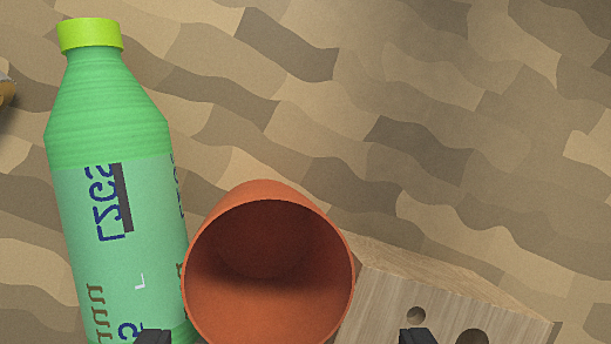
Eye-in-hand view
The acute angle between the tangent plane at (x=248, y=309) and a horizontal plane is 87 degrees.
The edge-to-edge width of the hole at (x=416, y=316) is 0.010 meters.
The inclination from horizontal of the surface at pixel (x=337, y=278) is 89 degrees.
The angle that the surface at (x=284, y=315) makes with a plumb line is 2 degrees.
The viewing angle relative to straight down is 10 degrees.
